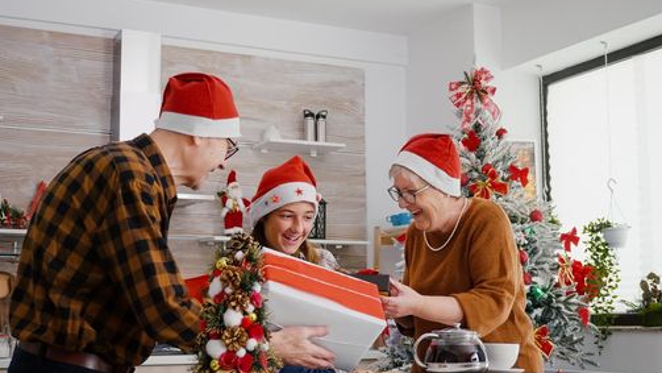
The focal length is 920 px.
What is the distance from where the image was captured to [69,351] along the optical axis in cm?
183

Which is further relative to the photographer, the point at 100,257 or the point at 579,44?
the point at 579,44

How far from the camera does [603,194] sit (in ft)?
16.5

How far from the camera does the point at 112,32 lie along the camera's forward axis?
5.20m

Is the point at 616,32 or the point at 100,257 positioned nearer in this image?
the point at 100,257

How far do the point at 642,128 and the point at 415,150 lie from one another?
2584mm

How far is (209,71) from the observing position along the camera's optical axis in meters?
5.40

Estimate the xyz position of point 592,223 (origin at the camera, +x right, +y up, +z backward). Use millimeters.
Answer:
(1372, -193, -4770)

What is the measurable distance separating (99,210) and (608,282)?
3.59m

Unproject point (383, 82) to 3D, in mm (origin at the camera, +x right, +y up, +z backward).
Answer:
(341, 672, -5934)

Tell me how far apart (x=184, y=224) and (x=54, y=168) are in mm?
779

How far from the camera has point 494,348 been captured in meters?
2.10

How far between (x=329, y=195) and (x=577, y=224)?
150 centimetres

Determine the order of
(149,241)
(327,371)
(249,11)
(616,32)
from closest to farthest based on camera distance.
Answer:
(149,241)
(327,371)
(616,32)
(249,11)

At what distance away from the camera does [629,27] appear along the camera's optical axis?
4.56 m

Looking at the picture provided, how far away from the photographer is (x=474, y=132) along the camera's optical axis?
4.60 metres

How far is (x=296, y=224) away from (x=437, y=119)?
2951mm

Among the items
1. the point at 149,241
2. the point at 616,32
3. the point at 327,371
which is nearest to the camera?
the point at 149,241

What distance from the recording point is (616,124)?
496 centimetres

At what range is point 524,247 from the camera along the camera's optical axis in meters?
4.43

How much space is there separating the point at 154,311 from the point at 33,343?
309 mm

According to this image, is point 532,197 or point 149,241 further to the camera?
point 532,197

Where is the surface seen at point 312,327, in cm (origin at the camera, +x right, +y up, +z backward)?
(-4, -29, -190)
